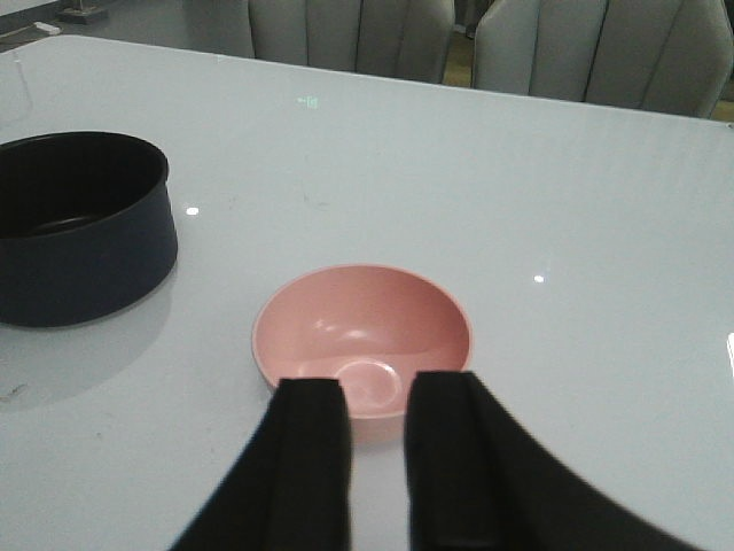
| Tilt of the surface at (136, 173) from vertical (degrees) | 4 |
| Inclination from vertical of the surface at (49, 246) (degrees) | 11 |
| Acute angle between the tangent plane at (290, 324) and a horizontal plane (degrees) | 64 |
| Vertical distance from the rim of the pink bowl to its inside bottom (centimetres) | 5.3 |
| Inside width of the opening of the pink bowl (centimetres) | 12.3 |
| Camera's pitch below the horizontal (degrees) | 38 |
